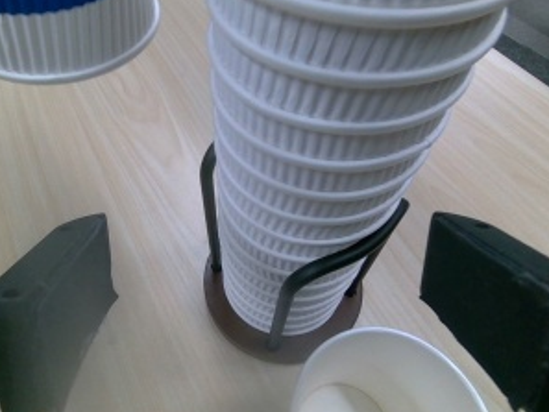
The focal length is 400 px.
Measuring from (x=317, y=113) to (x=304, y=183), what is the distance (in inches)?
1.10

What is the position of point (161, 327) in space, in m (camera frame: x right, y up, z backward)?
(-0.076, -0.082, -0.262)

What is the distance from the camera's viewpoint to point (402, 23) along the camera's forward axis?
0.08 metres

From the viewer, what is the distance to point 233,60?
107 mm

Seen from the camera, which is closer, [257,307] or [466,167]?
[257,307]

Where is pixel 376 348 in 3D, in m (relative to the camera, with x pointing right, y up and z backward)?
(0.048, -0.068, -0.198)

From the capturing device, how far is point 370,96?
98 millimetres

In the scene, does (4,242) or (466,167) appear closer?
(4,242)

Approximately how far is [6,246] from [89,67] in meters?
0.22

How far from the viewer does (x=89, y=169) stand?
12.92 inches

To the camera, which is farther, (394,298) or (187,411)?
(394,298)

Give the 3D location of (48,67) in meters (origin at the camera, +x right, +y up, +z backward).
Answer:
(-0.074, 0.046, -0.125)

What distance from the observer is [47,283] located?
0.06m

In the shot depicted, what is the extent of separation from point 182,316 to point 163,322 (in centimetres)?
1.3

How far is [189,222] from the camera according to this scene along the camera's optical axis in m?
0.31

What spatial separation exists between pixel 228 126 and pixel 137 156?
0.23 m

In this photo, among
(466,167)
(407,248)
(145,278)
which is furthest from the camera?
(466,167)

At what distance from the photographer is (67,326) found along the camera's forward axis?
0.229 feet

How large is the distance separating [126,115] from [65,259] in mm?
324

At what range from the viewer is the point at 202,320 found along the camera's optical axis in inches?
10.54

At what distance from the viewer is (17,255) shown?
0.922ft

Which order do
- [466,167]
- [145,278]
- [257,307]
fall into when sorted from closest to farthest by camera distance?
1. [257,307]
2. [145,278]
3. [466,167]

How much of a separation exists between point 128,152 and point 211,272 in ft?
0.46
